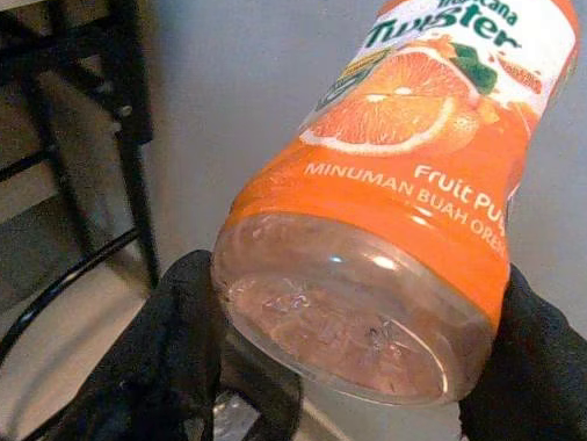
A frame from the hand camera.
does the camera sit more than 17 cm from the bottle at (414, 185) No
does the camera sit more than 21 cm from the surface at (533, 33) No
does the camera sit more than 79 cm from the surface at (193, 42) No
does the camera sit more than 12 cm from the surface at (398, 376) No
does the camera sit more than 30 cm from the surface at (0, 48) Yes
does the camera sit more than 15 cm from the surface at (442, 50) No
